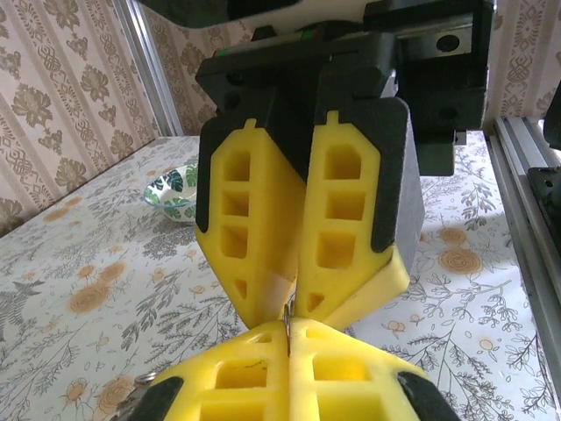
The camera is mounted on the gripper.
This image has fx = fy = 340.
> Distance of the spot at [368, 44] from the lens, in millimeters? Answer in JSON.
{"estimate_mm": 95}
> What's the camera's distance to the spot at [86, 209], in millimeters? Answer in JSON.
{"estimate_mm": 570}
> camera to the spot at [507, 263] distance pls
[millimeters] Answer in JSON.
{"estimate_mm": 327}
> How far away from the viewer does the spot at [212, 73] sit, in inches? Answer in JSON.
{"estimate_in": 4.7}
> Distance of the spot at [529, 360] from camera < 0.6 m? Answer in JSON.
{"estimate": true}
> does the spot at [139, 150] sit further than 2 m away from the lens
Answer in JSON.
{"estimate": false}
